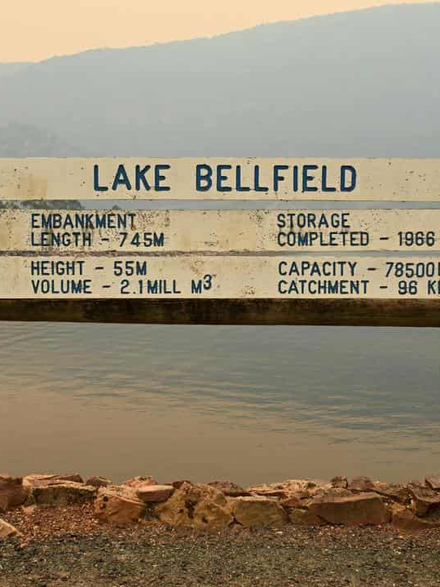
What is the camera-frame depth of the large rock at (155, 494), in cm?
775.4
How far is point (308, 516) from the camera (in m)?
7.562
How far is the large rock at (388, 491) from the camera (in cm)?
800.0
